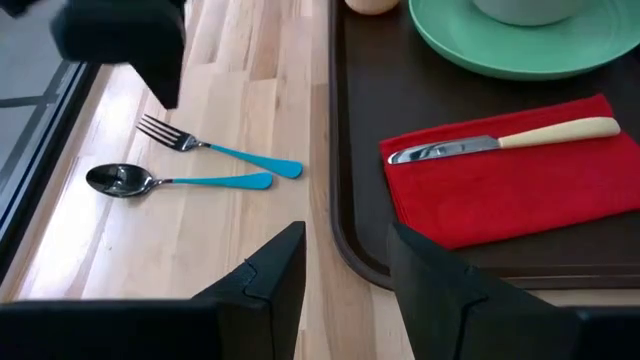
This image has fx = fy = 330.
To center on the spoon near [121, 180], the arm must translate left.
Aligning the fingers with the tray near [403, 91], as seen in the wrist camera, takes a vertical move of 2.8 centimeters up.
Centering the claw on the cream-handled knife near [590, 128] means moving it 24.0 centimeters right and 0.1 centimeters up.
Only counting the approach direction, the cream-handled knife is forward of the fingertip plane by 20.4 centimeters.
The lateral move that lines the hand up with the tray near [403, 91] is 8.1 centimeters right.
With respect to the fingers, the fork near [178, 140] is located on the left.
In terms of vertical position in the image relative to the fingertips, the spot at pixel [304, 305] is further down.
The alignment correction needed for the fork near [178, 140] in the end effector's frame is 17.9 centimeters left and 2.6 centimeters down.
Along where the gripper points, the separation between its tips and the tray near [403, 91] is 28.5 centimeters.
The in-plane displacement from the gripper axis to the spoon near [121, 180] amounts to 22.5 centimeters left and 5.9 centimeters down.
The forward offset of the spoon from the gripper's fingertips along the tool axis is 22.6 centimeters.
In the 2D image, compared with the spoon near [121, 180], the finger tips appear lower.
